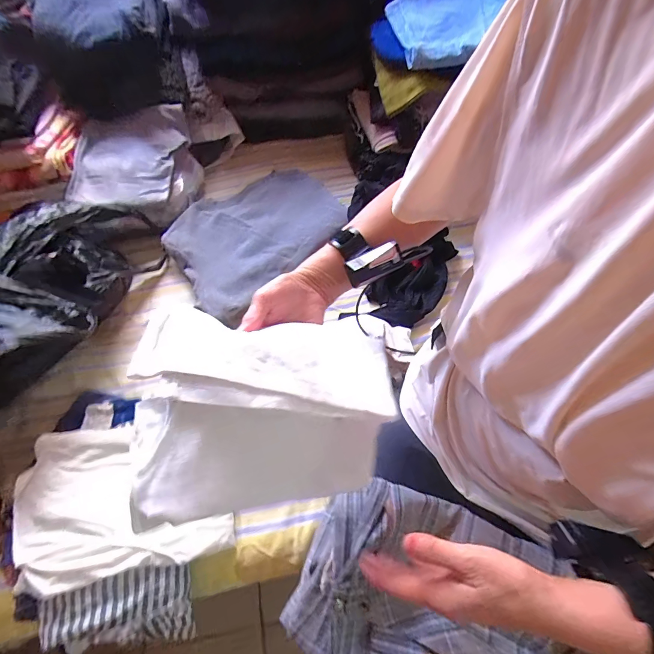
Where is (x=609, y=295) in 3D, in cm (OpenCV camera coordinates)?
(18.5, -2.1, 22.1)

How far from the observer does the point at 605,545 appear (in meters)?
0.304

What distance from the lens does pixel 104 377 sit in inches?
27.59

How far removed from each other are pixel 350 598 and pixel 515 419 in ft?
0.998

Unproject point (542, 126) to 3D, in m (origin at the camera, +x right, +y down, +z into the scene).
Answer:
(0.151, -0.141, 0.238)

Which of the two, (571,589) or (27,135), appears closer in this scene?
(571,589)

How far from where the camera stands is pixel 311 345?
0.349m

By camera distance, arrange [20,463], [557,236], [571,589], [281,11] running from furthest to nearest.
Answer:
[281,11] → [20,463] → [571,589] → [557,236]

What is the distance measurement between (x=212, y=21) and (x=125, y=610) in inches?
45.74

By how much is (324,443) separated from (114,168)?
0.812 metres

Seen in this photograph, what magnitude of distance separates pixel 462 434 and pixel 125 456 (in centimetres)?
52.6

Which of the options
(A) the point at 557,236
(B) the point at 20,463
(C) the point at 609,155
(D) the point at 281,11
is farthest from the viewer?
(D) the point at 281,11

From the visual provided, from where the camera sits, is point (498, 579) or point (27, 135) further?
point (27, 135)

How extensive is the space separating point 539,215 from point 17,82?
105.2 cm

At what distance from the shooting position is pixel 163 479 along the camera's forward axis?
25.3 centimetres

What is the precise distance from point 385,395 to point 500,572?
169 mm

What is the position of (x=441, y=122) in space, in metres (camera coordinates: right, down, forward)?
(0.107, -0.191, 0.316)

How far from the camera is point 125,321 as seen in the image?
75.0 centimetres

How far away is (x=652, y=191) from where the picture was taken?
0.589ft

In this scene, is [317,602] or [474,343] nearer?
[474,343]

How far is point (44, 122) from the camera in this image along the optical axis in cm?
70.6

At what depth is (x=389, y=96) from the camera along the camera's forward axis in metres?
0.784

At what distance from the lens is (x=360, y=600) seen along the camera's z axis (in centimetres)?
42.8
